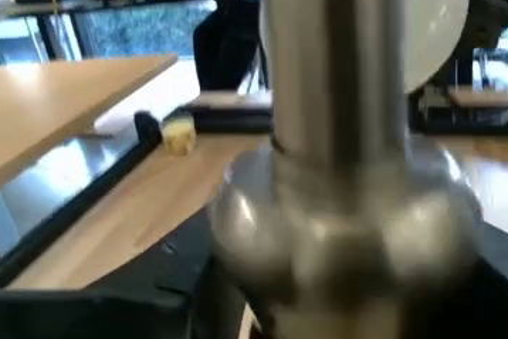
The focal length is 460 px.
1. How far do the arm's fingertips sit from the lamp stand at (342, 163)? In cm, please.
Approximately 4.8 centimeters.
